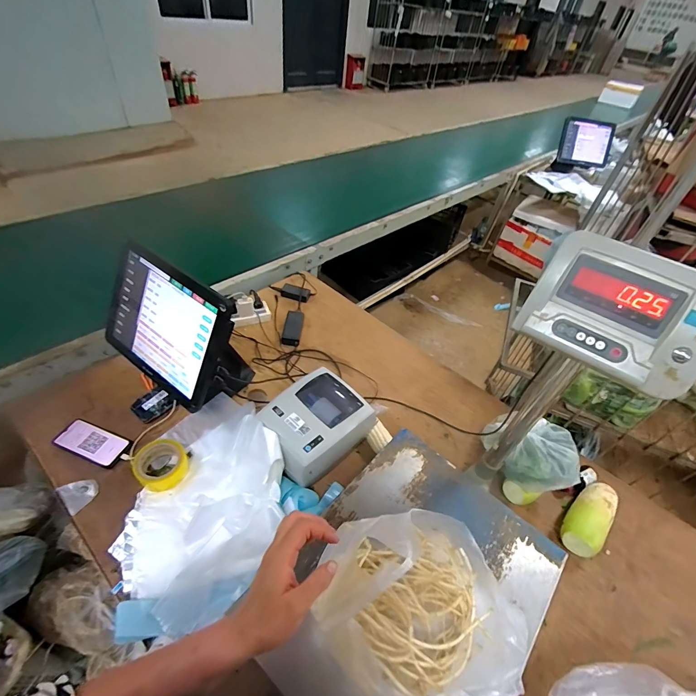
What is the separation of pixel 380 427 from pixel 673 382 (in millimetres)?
593

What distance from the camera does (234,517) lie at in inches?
27.68

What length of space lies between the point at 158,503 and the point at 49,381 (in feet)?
1.919

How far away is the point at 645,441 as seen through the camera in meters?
1.116

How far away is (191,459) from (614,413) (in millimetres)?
1218

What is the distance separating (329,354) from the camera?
1.140 metres

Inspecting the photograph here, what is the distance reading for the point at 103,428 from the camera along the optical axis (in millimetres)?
860

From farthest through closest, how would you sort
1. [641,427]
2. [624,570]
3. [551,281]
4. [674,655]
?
[641,427] → [624,570] → [674,655] → [551,281]

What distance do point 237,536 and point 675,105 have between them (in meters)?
1.710

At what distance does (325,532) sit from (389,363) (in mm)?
736

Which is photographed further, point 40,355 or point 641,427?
point 641,427

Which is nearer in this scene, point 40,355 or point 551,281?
point 551,281

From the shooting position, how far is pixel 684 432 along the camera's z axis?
44.20 inches

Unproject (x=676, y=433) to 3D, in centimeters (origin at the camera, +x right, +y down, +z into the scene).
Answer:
(104.1, 27.3, 112.4)

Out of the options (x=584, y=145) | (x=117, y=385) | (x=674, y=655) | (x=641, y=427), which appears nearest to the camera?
(x=674, y=655)

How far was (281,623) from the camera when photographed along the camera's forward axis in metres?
0.358

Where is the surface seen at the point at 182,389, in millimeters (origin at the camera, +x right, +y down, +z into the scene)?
(-369, 92, 797)

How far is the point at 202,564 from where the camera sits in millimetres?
647

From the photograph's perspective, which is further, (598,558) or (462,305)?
(462,305)

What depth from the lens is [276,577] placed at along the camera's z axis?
376 millimetres

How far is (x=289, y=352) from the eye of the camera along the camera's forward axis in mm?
1098

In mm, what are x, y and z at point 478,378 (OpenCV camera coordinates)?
(771, 180, 2107)

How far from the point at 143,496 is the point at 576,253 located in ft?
2.996
